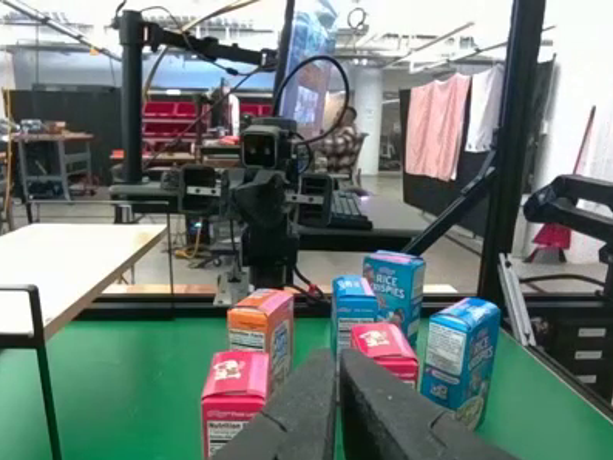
Operator: with the gripper stationary, does the orange box at (261, 317) need to move left to line up with it? Reply YES or NO.
Robot: NO
Operator: is the blue cereal box at (463, 329) left or right of the orange box at (261, 317) in this picture?
Robot: right
Operator: As the image shows it, is the red box at (377, 338) left or right of the orange box at (261, 317)?
Robot: right
